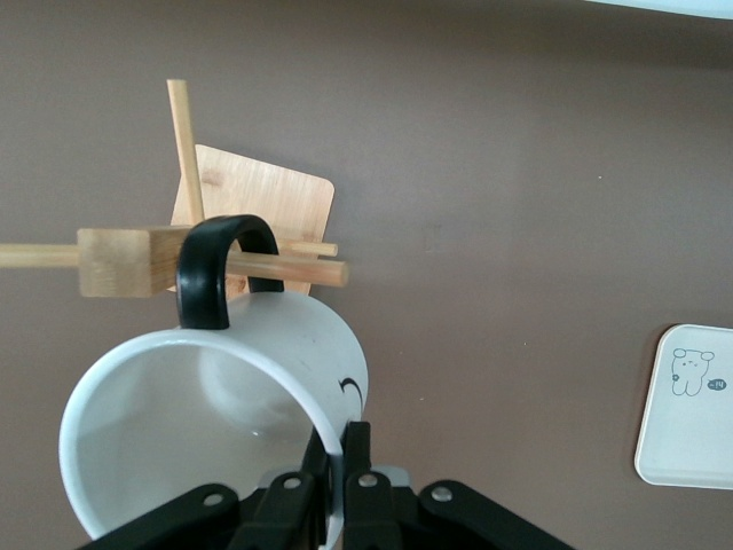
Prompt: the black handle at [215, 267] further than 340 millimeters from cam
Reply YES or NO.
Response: NO

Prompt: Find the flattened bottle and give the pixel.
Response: Not in the image

